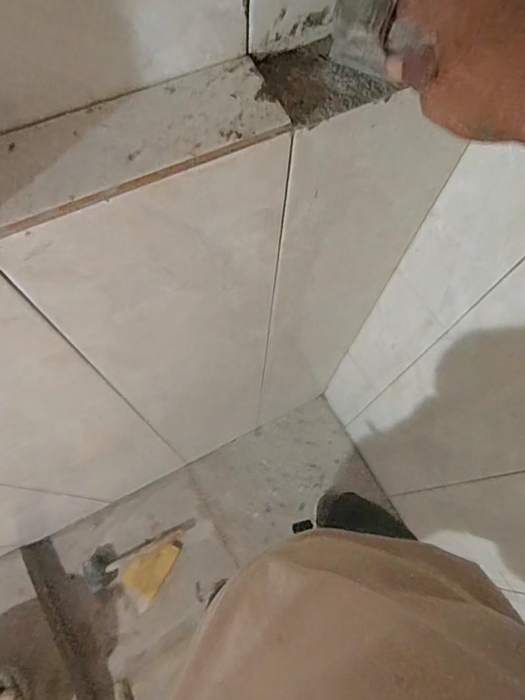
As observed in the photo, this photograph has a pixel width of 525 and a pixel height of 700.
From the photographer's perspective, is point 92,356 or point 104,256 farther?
point 92,356

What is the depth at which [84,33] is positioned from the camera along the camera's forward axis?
29.0cm

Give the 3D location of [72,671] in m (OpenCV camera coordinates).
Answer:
(-0.482, 0.815, 1.127)

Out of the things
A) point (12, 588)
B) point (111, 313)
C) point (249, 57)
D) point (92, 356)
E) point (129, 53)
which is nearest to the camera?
point (129, 53)

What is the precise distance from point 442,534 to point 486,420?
0.449m

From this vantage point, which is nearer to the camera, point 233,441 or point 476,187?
point 476,187

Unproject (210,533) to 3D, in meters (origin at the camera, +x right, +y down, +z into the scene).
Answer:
(-0.146, 0.517, 1.250)

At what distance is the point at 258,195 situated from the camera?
39.8 cm

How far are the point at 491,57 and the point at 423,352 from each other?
59.6 centimetres

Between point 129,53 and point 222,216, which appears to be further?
point 222,216

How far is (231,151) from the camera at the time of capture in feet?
1.107

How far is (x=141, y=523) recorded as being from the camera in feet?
4.117

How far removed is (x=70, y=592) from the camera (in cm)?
119.0

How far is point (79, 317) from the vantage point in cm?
42.8

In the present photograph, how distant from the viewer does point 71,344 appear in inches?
18.07

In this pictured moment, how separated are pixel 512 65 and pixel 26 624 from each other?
145.2cm

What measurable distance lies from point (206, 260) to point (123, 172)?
14.2 cm

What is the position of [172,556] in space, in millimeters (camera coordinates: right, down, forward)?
(-249, 573, 1232)

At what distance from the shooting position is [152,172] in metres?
0.320

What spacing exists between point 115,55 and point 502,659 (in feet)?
1.394

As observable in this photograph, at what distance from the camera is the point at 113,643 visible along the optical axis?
45.83 inches

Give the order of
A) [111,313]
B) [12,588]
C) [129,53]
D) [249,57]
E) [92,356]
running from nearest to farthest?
[129,53] < [249,57] < [111,313] < [92,356] < [12,588]

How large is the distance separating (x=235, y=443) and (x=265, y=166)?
3.480ft
